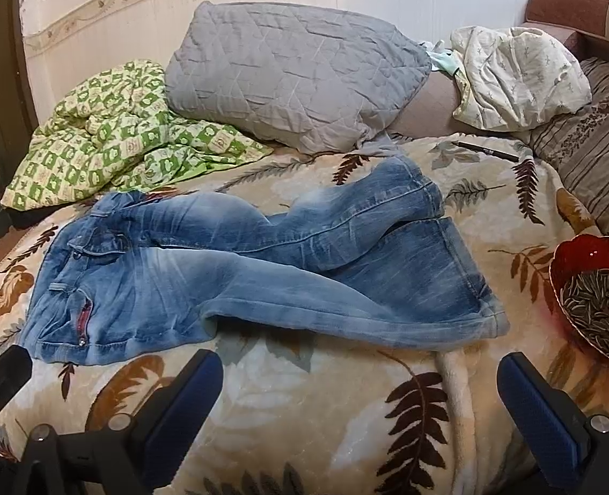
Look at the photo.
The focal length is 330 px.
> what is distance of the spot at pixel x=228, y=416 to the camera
about 25.1 centimeters
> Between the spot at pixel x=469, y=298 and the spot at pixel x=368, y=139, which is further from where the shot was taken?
the spot at pixel x=368, y=139
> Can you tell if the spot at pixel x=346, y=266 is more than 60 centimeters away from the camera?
no
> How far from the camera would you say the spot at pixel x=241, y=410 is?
about 25.4 centimeters
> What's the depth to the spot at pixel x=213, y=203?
about 42.5 centimeters
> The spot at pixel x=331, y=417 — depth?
about 24.2 centimeters
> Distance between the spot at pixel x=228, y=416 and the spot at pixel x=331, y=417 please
about 8.8 centimeters
